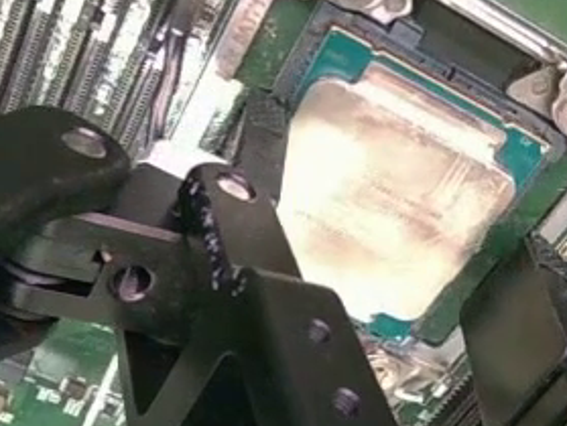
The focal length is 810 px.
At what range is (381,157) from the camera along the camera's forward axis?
0.471 feet

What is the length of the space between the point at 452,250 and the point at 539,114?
1.17 inches

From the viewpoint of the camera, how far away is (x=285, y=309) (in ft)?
0.284

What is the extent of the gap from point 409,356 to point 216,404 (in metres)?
0.086

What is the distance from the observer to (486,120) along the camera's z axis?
0.466 ft

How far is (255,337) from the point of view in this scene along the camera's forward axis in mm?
84

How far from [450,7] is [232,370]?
76 mm

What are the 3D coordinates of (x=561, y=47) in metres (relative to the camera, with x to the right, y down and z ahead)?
(0.048, -0.029, 0.138)

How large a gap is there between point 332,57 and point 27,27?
53 mm

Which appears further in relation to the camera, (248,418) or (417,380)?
(417,380)

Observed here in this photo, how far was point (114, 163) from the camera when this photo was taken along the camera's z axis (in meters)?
0.106

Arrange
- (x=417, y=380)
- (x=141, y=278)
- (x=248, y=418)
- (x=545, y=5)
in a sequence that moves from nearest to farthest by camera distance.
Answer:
(x=248, y=418) < (x=141, y=278) < (x=545, y=5) < (x=417, y=380)

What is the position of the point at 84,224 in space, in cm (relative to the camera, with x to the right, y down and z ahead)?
(-2.4, 0.1, 9.9)

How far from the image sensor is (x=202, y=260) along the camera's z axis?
4.08 inches

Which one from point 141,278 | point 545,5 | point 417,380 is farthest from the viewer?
point 417,380

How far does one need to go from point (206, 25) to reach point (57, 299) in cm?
6.1

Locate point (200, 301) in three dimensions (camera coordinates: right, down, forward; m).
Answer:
(-0.011, 0.011, 0.104)

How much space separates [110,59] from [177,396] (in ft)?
0.228

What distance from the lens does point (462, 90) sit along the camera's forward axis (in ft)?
0.463

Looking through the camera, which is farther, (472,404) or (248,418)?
(472,404)

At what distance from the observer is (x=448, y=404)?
0.181m

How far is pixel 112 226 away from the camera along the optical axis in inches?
3.99

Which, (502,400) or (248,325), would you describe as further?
(502,400)
